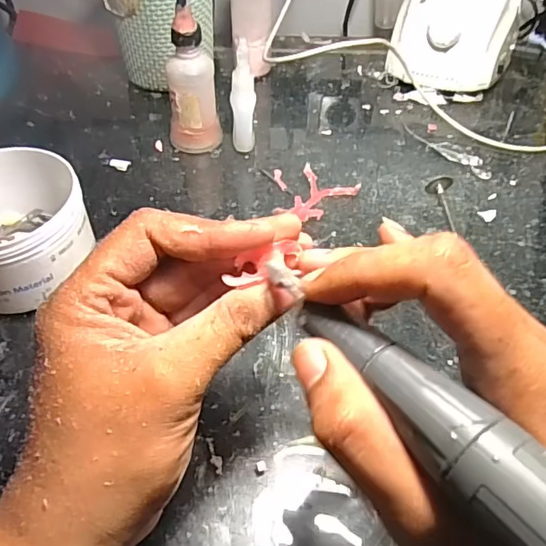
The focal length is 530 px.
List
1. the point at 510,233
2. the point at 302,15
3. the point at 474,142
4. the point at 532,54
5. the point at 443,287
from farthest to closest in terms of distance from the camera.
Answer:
the point at 302,15
the point at 532,54
the point at 474,142
the point at 510,233
the point at 443,287

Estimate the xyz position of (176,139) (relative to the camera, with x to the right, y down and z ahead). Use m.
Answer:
(-0.080, -0.110, 0.431)

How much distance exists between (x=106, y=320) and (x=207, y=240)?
4.7 cm

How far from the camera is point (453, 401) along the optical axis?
0.15 metres

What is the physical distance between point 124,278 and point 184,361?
0.04 meters

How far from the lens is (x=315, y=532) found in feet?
0.81

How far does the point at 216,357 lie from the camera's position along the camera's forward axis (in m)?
0.19

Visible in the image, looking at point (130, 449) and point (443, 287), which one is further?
point (130, 449)

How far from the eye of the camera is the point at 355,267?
164 millimetres

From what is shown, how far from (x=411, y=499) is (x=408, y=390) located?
2.9cm

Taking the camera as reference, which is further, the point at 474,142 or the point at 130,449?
the point at 474,142

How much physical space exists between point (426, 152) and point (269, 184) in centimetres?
13.5

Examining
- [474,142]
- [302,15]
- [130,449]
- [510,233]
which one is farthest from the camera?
[302,15]

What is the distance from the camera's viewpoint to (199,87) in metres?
0.40

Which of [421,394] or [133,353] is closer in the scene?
[421,394]

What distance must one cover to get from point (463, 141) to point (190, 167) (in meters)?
0.23

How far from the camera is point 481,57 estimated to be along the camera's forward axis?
46.9 cm

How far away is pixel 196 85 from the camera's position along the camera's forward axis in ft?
1.29

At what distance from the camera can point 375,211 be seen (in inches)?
15.45

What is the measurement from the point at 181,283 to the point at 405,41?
380 millimetres

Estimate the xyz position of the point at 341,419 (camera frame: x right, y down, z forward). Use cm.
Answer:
(1.9, 4.1, 15.1)

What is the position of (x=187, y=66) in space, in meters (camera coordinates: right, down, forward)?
(-0.063, -0.153, 0.385)

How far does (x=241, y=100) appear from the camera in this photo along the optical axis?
1.343ft
